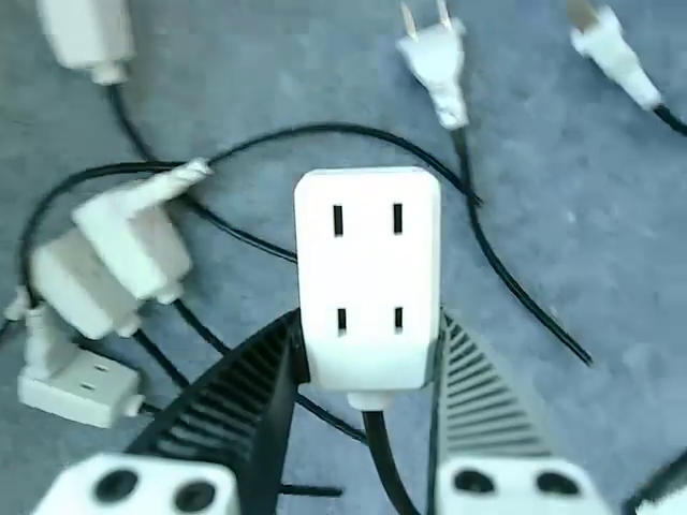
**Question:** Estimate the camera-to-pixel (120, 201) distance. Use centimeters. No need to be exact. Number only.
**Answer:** 20

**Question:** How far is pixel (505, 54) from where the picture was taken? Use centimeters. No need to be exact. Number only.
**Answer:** 19

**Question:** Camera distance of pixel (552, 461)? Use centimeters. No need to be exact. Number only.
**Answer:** 8

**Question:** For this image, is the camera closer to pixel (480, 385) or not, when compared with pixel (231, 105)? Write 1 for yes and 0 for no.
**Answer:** 1

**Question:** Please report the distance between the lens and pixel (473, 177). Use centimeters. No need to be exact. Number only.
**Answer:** 21

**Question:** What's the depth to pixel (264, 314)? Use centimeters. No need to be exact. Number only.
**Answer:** 24

